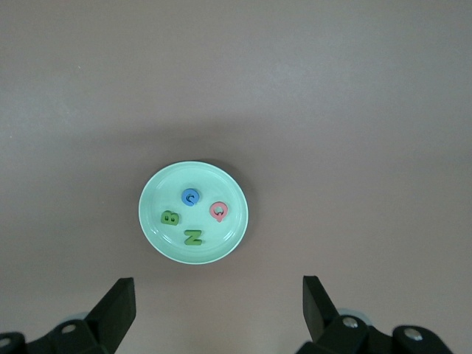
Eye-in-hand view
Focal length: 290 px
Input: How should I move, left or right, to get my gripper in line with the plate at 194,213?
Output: left
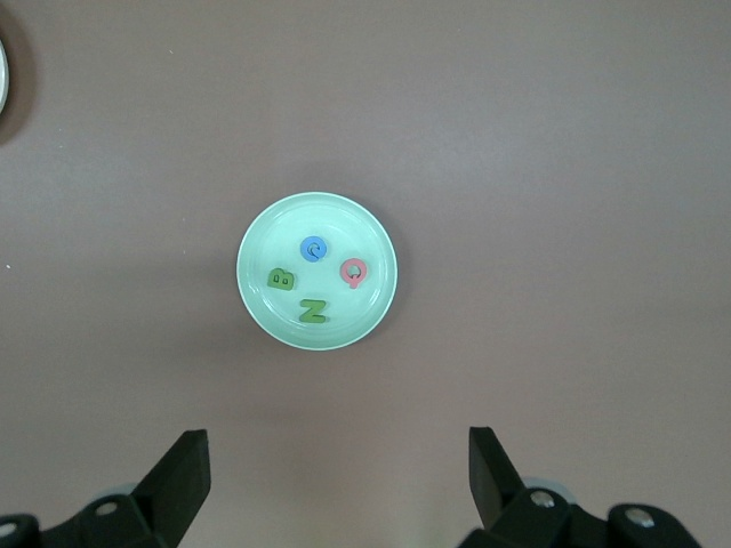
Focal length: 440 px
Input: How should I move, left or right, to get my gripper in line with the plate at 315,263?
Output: left
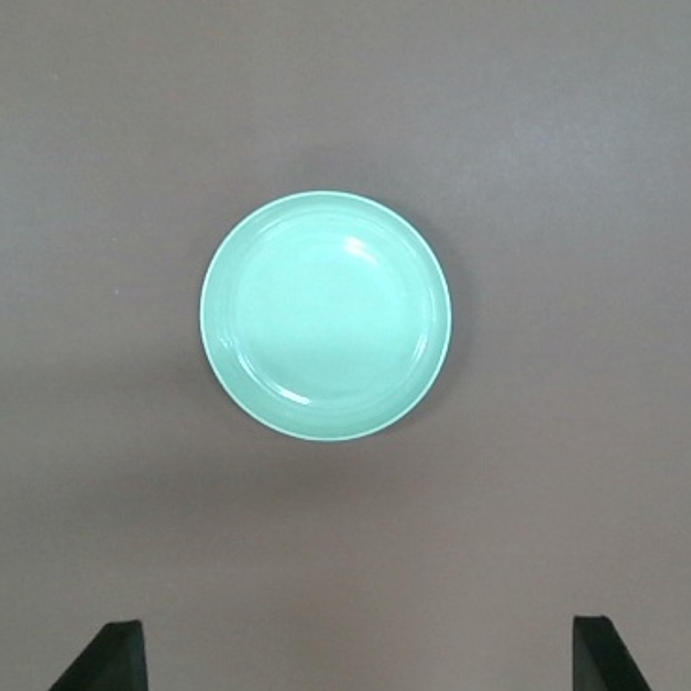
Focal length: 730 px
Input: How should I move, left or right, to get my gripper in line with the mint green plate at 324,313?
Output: left
